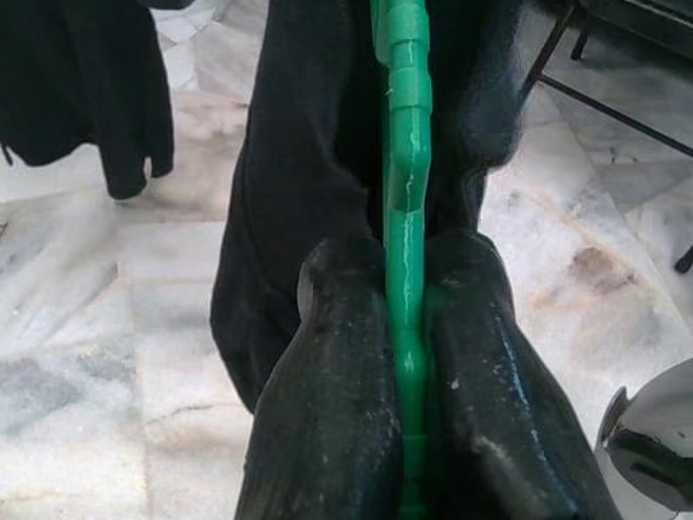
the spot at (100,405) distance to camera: 79 centimeters
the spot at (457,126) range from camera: 10 centimeters
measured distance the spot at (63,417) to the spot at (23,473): 8 centimeters
